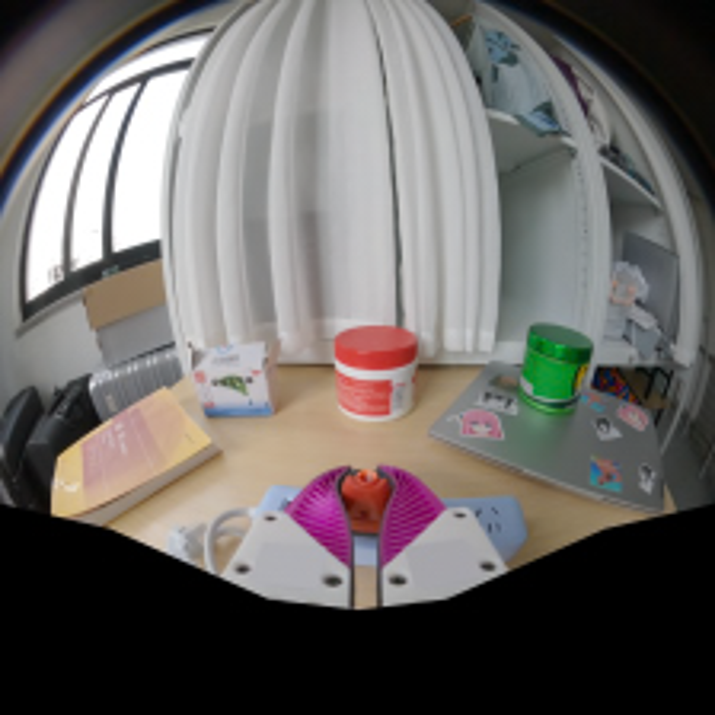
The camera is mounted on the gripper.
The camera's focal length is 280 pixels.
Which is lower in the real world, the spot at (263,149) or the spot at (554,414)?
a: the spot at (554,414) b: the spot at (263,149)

a

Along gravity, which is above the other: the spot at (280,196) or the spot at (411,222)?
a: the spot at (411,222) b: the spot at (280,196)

b

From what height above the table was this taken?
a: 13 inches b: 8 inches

b

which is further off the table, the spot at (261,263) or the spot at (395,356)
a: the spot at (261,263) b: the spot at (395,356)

a

